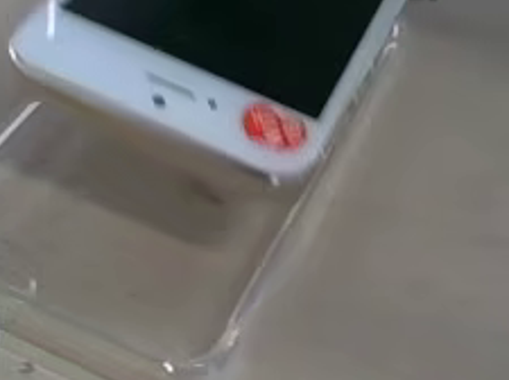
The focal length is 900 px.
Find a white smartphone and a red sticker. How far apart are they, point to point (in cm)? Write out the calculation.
White smartphone: pixel (222, 26), depth ≈ 15.9 cm
Red sticker: pixel (268, 127), depth ≈ 14.6 cm
Difference in the image plane ≈ 2.2 cm
Depth difference = 15.9 - 14.6 = 1.3 cm
Total distance = √(difference in the image plane² + depth difference²) = √(2.2² + 1.3²) = 2.6 cm
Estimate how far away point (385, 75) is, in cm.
19.1
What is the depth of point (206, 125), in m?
0.144
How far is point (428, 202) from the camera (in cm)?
16.7
